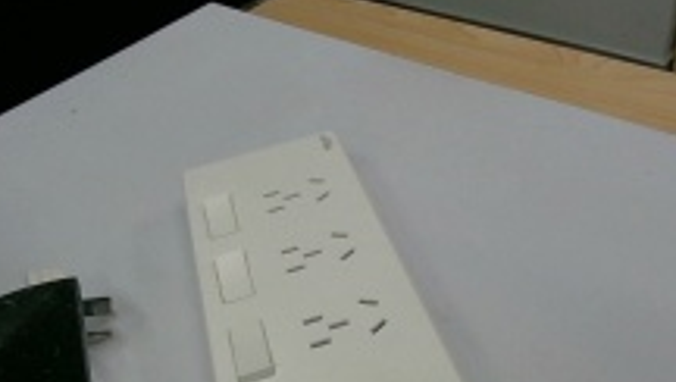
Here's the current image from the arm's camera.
camera depth of the spot at x=514, y=67 (mm): 485
farther from lens, the spot at x=358, y=61 or the spot at x=561, y=108: spot at x=358, y=61
far object the spot at x=129, y=198 vs the spot at x=395, y=364: spot at x=129, y=198
the spot at x=57, y=380 or the spot at x=302, y=355 farther away: spot at x=302, y=355
